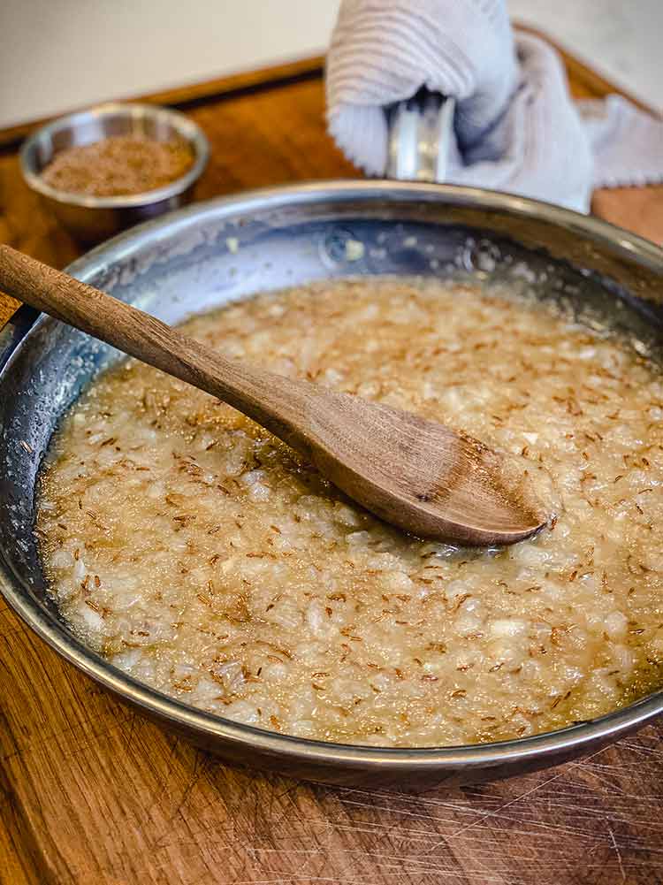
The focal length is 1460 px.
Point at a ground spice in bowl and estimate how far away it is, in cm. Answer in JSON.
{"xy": [118, 165], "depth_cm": 54.2}
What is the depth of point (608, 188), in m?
0.55
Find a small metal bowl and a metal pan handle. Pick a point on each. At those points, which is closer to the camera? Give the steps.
Small metal bowl: at (96, 129), depth ~ 56.0 cm
Metal pan handle: at (420, 137), depth ~ 50.9 cm
Comparison: 50.9 < 56.0
Answer: metal pan handle
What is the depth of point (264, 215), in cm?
47.9
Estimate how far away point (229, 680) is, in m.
0.39
